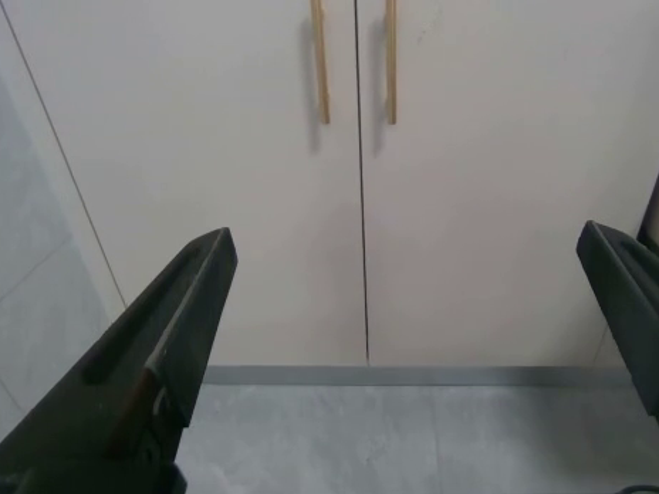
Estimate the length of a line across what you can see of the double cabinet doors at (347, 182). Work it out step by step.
True size ≈ 74.1 cm
Opposite edges: (77, 182), (654, 182)
Size in pixels = 654 - 77 = 577 px
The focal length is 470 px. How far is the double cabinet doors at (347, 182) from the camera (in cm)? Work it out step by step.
Depth = focal length * true size / size in pixels = 470 * 74.1 / 577 = 60.4 cm
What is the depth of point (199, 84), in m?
0.523
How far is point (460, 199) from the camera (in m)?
0.611
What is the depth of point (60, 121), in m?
0.543
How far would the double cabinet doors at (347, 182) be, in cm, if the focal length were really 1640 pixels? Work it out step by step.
Depth = focal length * true size / size in pixels = 1640 * 74.1 / 577 = 210.6 cm
